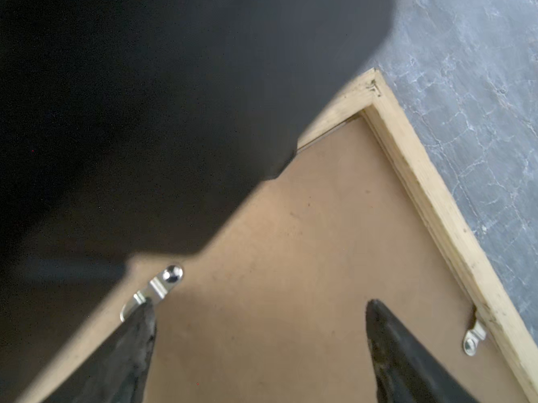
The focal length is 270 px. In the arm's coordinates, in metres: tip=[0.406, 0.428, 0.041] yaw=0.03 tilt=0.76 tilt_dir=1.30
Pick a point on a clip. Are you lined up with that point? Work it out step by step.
Clip: pixel (163, 282)
Spot straight below the gripper: (243, 305)
Offset right in the picture ≈ -0.032 m
Offset up in the picture ≈ 0.009 m
Picture right, in the arm's axes = (cos(yaw), sin(yaw)) = (cos(0.03), sin(0.03)) = (1.000, 0.030)
Picture up, in the arm's axes = (-sin(yaw), cos(yaw)) = (-0.030, 1.000)
Move = offset right · picture right + offset up · picture up = -0.032 · (1.000, 0.030) + 0.009 · (-0.030, 1.000) = (-0.032, 0.008) m
Target = tip + move = (0.406, 0.428) + (-0.032, 0.008) = (0.374, 0.436) m
Length of the move = √((-0.032)² + 0.008²) = 0.033 m
Lined up (within 0.02 m)? 0.033 ≥ 0.02, so no
